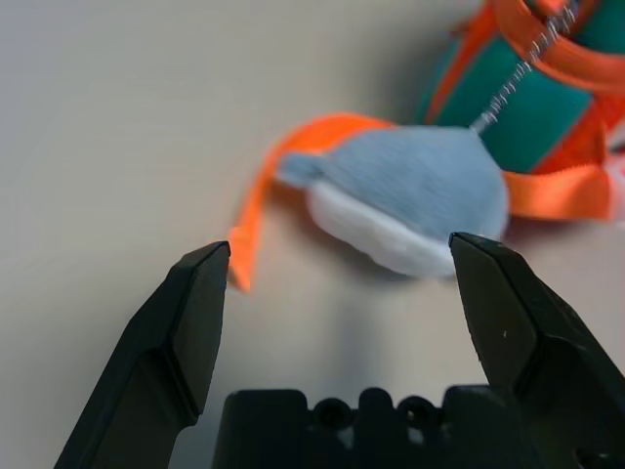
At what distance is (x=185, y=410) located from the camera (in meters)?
0.086

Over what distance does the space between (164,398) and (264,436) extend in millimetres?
30

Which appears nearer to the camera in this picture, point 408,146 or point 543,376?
point 543,376

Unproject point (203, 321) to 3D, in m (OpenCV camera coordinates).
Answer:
(-0.027, 0.021, 0.097)

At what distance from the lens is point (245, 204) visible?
206 mm

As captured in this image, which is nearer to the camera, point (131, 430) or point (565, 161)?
point (131, 430)

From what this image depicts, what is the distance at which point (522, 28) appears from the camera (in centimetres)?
15.9

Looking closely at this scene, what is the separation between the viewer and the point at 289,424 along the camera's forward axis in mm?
63

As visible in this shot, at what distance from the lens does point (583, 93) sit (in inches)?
6.22

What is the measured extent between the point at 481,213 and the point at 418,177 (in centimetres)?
3.0

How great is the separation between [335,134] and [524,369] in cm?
17.5

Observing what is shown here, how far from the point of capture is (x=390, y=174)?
15.7 centimetres

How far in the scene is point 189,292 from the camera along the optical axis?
0.294 ft

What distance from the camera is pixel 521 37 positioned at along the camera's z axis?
6.30 inches

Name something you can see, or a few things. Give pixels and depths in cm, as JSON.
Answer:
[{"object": "loose orange strap", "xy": [329, 130], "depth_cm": 22.8}]

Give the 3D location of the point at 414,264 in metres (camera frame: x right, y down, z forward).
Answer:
(0.042, 0.011, 0.160)

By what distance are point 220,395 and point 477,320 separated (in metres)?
0.104

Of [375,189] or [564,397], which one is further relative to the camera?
[375,189]
